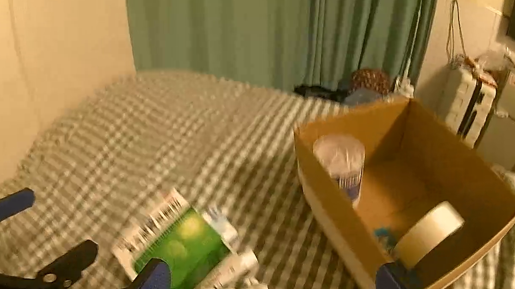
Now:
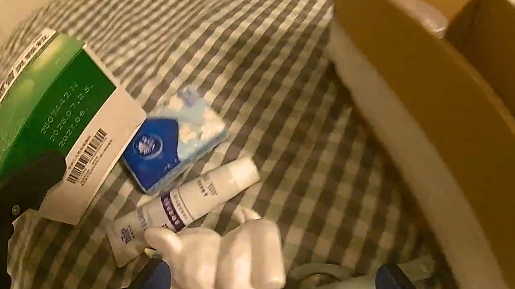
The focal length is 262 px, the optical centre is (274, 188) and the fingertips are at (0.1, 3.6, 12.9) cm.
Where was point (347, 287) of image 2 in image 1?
out of view
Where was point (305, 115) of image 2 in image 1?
[284, 221]
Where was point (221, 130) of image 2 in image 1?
[234, 235]
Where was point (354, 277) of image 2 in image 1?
out of view
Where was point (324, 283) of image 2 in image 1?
out of view
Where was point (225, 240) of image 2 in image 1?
out of view
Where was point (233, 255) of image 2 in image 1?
out of view
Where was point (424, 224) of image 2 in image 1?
[355, 281]
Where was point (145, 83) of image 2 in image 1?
[183, 199]
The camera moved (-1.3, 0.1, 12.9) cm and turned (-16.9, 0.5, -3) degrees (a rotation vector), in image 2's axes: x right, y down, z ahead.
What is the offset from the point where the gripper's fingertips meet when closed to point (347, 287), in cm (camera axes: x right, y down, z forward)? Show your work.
Match in image 1: out of view, so can't triangulate
Depth ~ 12.9 cm
Right of the camera ~ 3.9 cm
Down from the camera ~ 5.3 cm
Offset = (right, down, depth) - fingertips = (3.9, 5.3, 12.9) - (0.1, 3.6, 12.9) = (3.8, 1.7, 0.0) cm
Between the fingers? maybe
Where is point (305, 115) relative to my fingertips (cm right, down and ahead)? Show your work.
Match in image 1: (284, 221)
Lens distortion: too large to triangulate
Depth ~ 18.9 cm
Right of the camera = (x - centre x) * depth / focal length = (305 - 274) * 18.9 / 262 = 2.2 cm
Down from the camera = (y - centre y) * depth / focal length = (115 - 188) * 18.9 / 262 = -5.3 cm
Offset = (right, down, depth) - fingertips = (2.2, -5.3, 18.9) - (0.1, 3.6, 12.9) = (2.1, -8.9, 6.0) cm
Between the fingers? no
